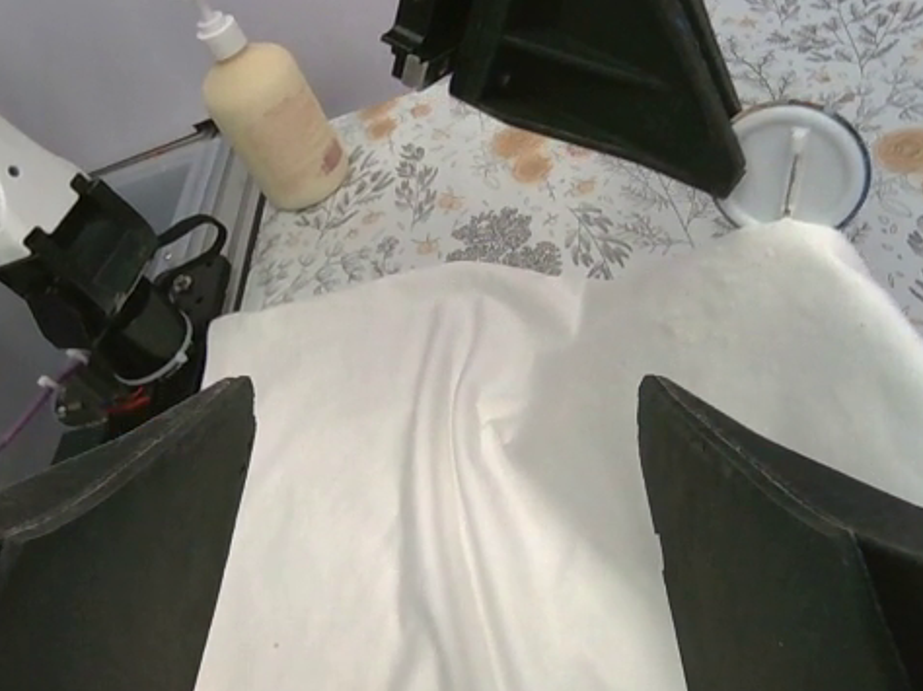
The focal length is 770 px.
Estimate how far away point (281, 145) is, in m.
0.585
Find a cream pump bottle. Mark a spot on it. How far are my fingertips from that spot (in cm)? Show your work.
Where the fingertips would meet: pixel (443, 395), depth ~ 14.9 cm
Cream pump bottle: pixel (261, 102), depth ~ 56.0 cm
Forward = object depth - fingertip depth = 56.0 - 14.9 = 41.1 cm
Right of the fingertips ~ -13.7 cm
Down from the fingertips ~ -16.2 cm
Distance = sqrt(forward**2 + right**2 + down**2) = sqrt(41.1**2 + (-13.7)**2 + (-16.2)**2) = 46.3 cm
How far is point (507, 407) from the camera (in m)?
0.428
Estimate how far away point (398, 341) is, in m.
0.493
